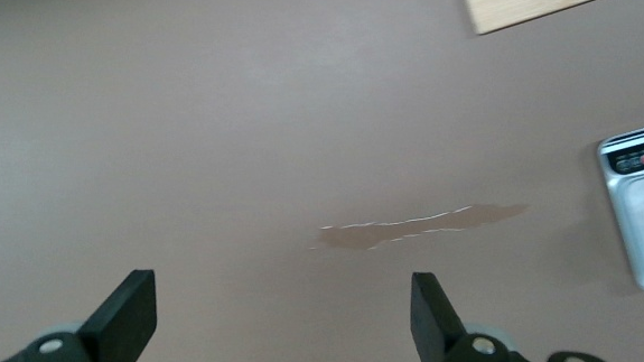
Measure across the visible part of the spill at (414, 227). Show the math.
Actual span ≈ 27.5 cm
Endpoints: (321, 241), (522, 212)
Span in the image = √((522 − 321)² + (241 − 212)²) = 203 px
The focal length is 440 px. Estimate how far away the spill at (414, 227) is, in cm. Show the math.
Depth = focal length × actual span ÷ span in the image = 440 × 27.5 ÷ 203 = 59.6 cm
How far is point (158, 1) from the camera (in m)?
0.620
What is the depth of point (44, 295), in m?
0.647
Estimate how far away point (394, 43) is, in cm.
59.0
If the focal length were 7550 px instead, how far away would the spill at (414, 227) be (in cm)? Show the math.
Depth = focal length × actual span ÷ span in the image = 7550 × 27.5 ÷ 203 = 1022.8 cm
